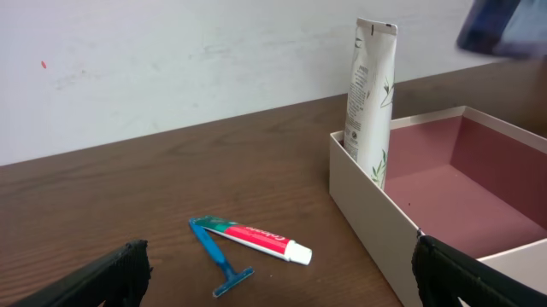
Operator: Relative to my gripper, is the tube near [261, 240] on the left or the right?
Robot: left
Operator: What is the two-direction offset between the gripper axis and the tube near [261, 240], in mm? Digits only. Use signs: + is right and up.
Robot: -15, -140
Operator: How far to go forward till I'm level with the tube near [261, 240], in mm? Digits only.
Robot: 154
